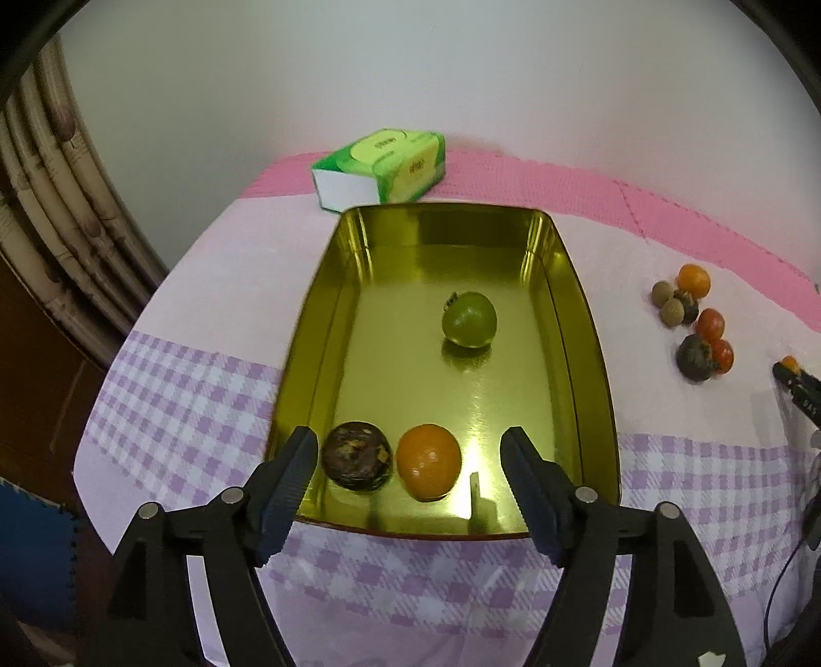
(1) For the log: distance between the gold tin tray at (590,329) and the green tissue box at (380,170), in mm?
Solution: It's about 224 millimetres.
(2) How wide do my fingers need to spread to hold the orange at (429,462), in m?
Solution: Close to 0.033 metres.
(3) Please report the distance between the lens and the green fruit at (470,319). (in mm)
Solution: Depth: 194 millimetres.
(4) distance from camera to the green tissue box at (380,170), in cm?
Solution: The green tissue box at (380,170) sits about 25.8 centimetres away.
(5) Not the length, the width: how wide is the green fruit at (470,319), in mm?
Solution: I'd say 36 millimetres.
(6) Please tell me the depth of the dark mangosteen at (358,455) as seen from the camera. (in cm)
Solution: Approximately 15.8 centimetres.
